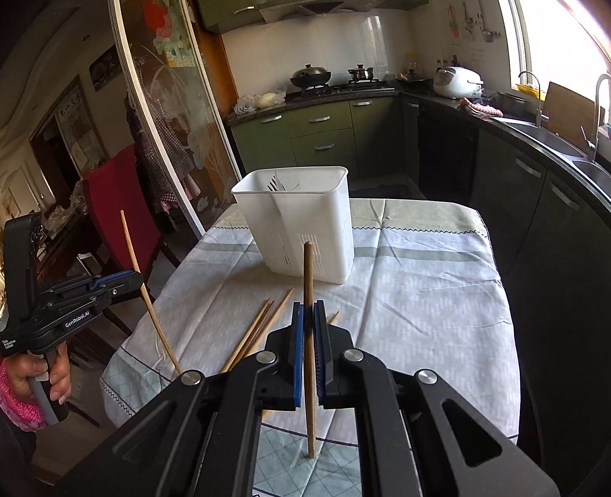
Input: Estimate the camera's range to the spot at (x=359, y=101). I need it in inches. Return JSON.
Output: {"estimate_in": 56.1}
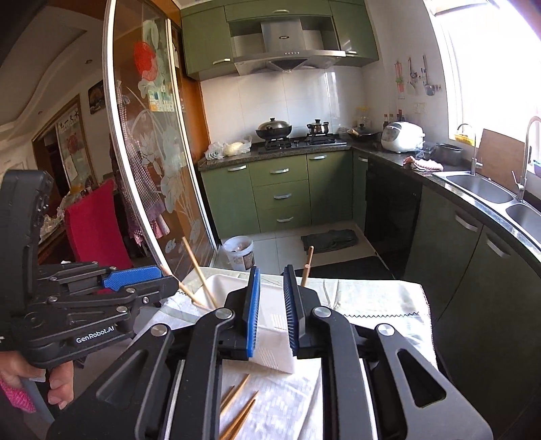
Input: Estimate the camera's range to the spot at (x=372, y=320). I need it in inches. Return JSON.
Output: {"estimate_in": 13.1}
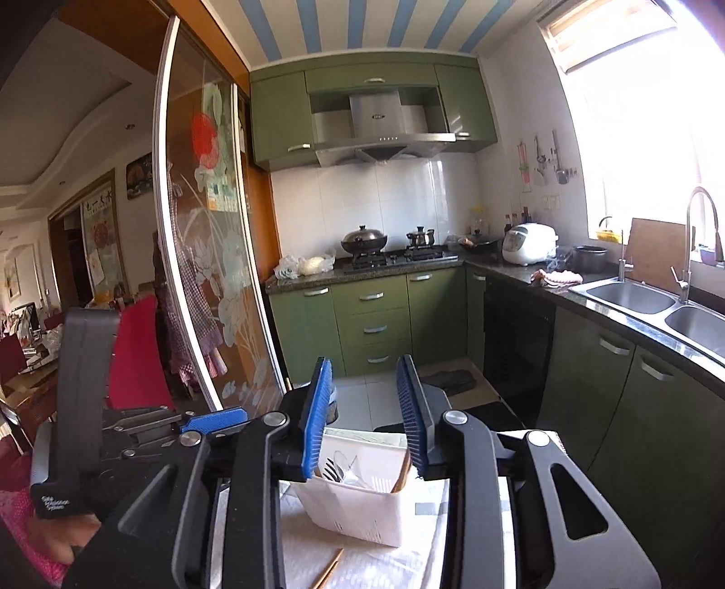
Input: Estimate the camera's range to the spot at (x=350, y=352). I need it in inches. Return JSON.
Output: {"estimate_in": 72.4}
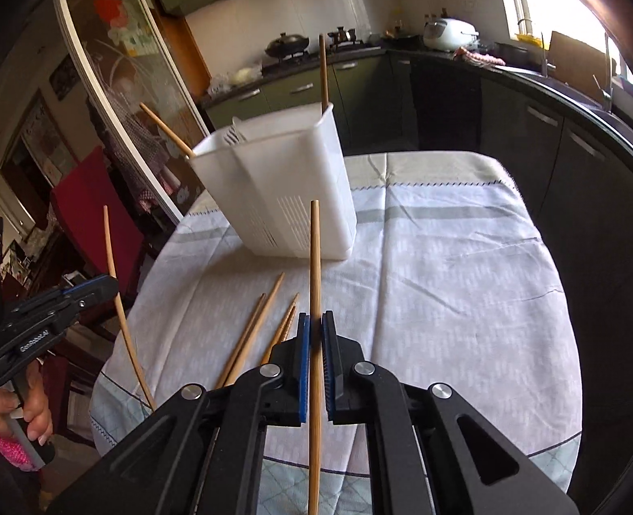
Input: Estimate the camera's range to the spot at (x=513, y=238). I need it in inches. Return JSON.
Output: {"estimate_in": 9.0}
